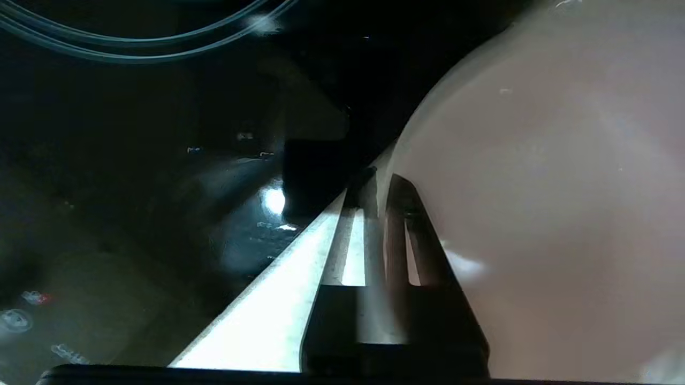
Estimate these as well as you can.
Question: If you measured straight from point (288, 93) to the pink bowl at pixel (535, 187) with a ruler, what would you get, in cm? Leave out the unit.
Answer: 11.3

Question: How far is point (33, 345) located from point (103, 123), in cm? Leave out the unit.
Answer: 12.6

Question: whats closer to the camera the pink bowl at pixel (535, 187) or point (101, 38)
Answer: point (101, 38)

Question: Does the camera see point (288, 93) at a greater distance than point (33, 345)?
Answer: No

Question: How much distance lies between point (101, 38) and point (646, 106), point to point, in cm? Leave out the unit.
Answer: 21.4

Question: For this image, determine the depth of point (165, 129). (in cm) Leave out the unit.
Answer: 14.1

